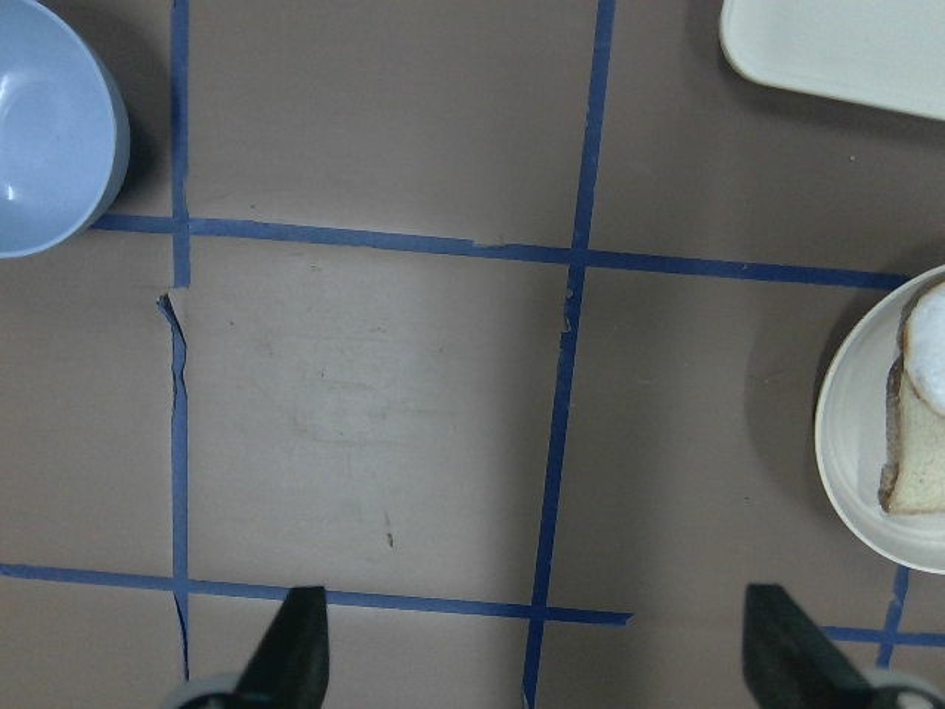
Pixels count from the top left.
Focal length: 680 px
Operator: Sideways adjustment for the bread located at column 913, row 473, in inches? Digits only. Count right as positive.
Robot: 10.1
Operator: how far in front of the tool tip is the bread located at column 913, row 473, along the approach
(Unit: inches) Digits only.
Robot: 10.3
